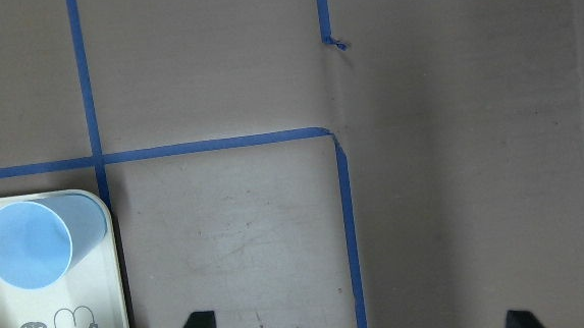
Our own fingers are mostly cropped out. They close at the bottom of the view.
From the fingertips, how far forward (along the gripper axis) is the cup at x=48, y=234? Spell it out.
Thirty centimetres
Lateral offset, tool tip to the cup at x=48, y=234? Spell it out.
Left: twenty-nine centimetres
